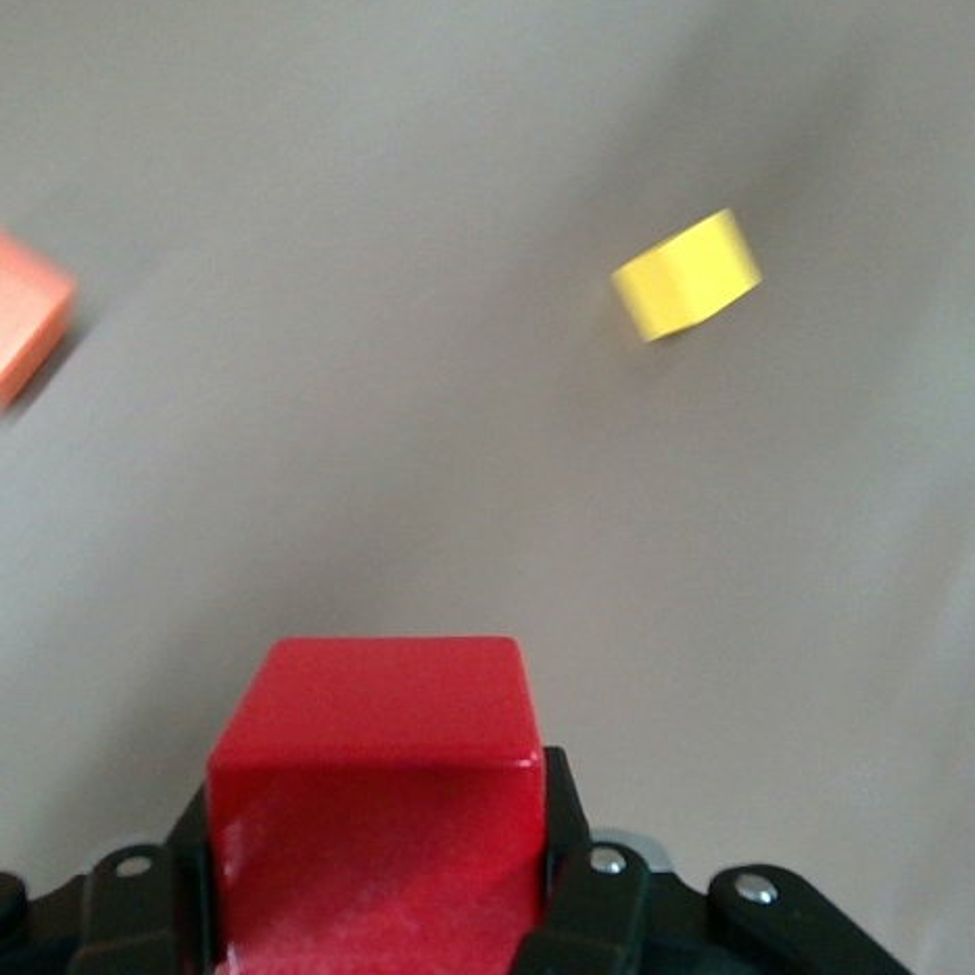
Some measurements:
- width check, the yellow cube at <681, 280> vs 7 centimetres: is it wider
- No.
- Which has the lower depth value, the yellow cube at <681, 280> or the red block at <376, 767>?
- The red block is closer.
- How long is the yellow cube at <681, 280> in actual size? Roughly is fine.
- It comes to about 8 centimetres.
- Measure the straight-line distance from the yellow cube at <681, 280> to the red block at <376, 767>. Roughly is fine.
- Best guess: 42 centimetres.
